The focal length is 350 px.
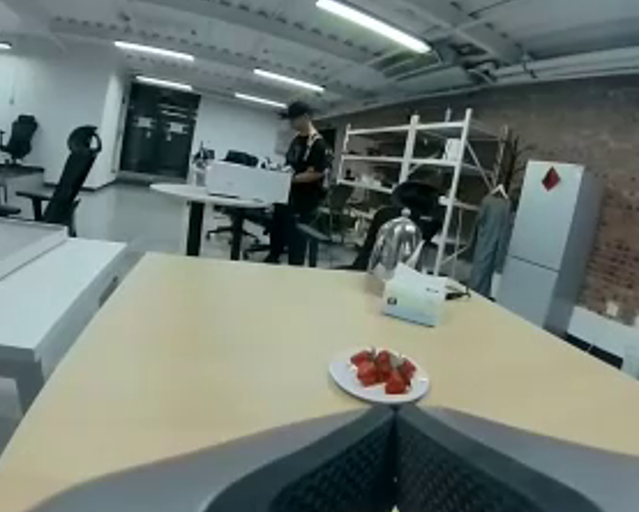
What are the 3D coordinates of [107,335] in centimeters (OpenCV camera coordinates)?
(-32.5, 12.0, 50.5)

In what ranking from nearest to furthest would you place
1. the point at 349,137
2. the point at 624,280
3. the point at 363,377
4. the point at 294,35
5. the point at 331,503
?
1. the point at 331,503
2. the point at 363,377
3. the point at 624,280
4. the point at 294,35
5. the point at 349,137

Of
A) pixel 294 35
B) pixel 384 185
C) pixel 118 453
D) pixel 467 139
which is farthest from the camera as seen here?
pixel 384 185

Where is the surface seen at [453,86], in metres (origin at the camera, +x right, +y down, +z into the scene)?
(1.694, -2.249, 4.044)

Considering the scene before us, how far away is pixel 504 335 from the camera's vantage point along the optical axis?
2.388 ft

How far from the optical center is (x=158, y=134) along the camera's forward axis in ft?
17.602

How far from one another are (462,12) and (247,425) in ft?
12.097

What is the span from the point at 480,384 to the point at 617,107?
3.333m

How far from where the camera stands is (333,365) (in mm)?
510

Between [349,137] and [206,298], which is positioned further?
[349,137]

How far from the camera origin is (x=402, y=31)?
2.792 m

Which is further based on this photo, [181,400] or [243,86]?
[243,86]

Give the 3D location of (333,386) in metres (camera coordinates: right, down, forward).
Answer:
(0.016, 0.184, 0.478)

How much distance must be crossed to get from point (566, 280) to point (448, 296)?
216.6 cm

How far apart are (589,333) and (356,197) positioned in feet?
11.537

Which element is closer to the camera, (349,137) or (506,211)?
(506,211)

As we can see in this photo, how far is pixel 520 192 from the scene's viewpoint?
2.991 m

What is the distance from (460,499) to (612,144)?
139.81 inches

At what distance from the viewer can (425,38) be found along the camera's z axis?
3407mm

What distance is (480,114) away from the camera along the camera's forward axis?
3.691 metres

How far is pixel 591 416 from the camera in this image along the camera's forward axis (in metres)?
0.419

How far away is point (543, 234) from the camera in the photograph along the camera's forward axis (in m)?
2.415

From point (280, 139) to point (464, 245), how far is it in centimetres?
336.1
